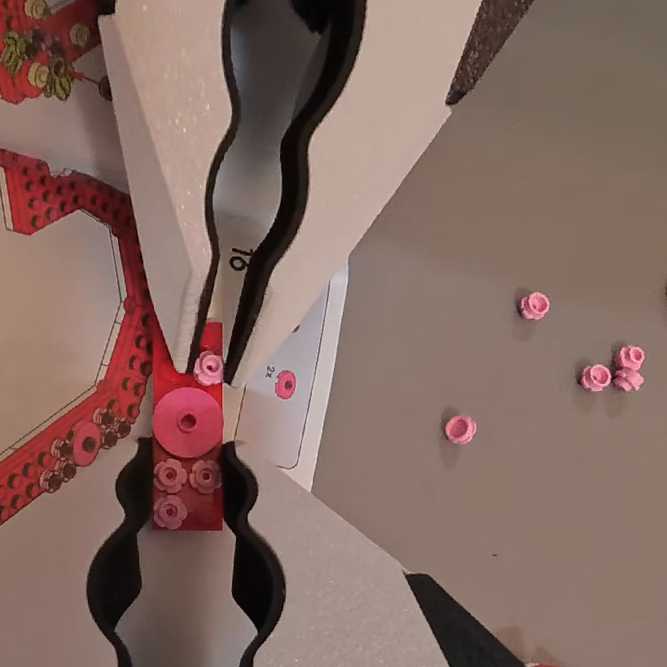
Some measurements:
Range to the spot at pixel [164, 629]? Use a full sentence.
In camera coordinates, the spot at pixel [164, 629] has a depth of 0.135 m.
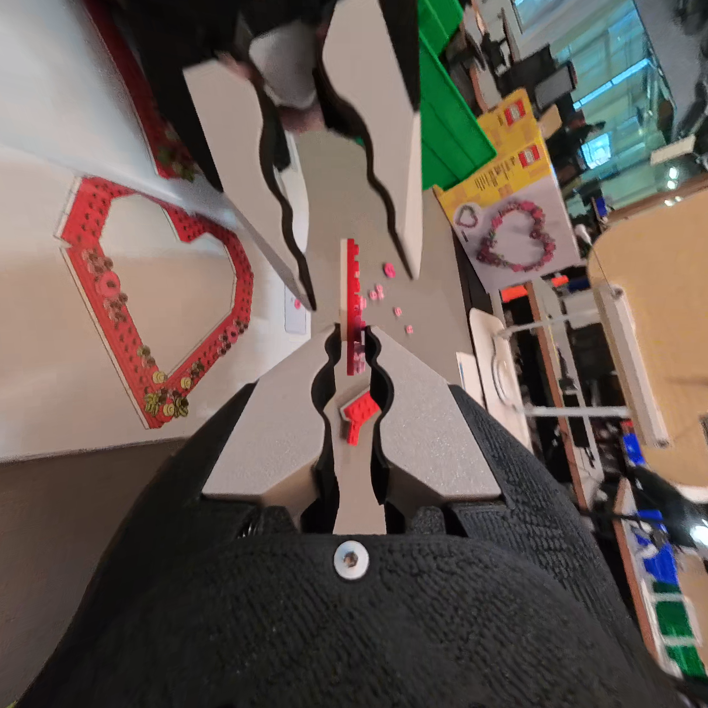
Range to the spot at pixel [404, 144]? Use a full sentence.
In camera coordinates, the spot at pixel [404, 144] has a depth of 0.116 m.
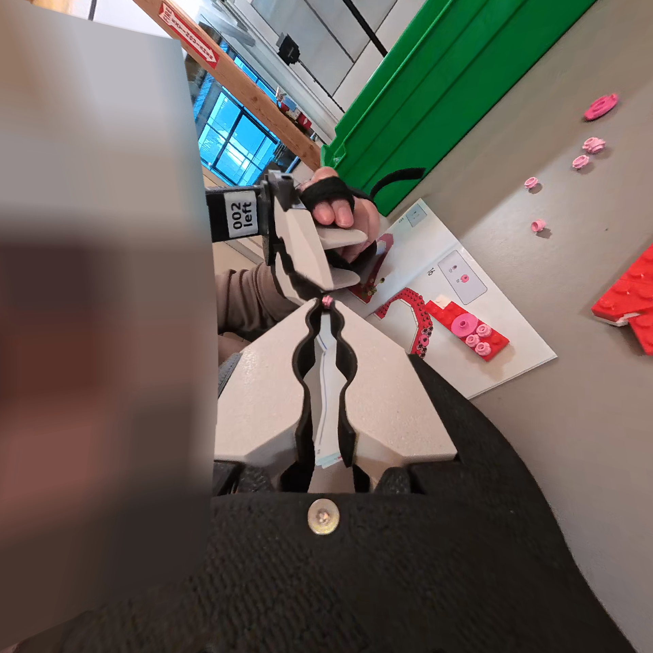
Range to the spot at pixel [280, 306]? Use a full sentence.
In camera coordinates, the spot at pixel [280, 306] has a depth of 0.424 m.
